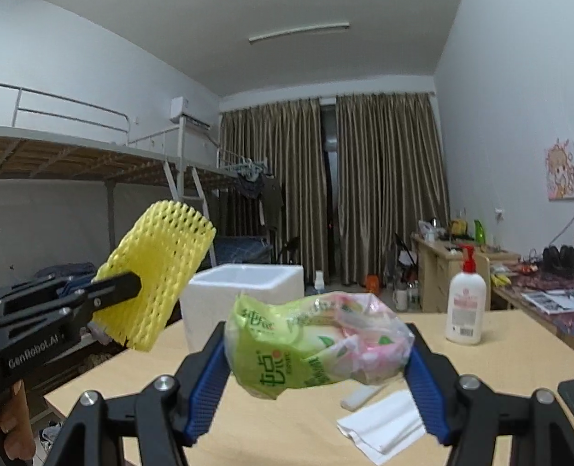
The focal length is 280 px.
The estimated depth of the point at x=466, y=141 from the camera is 238.2 cm.
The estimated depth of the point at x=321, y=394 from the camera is 36.0 cm.
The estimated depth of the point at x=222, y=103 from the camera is 430.2 cm.
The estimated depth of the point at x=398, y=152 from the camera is 350.7 cm.
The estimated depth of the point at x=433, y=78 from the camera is 329.6 cm.
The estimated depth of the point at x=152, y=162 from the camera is 193.7 cm.
